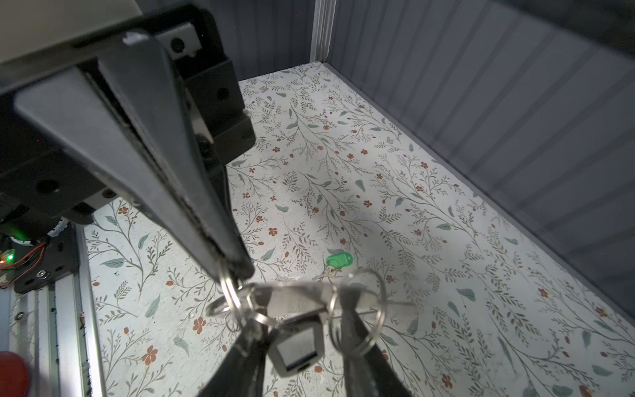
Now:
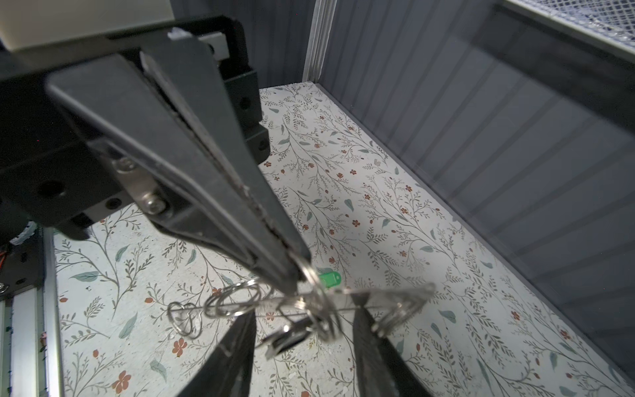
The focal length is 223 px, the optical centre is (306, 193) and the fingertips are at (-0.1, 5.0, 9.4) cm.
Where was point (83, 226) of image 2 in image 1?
[85, 213]
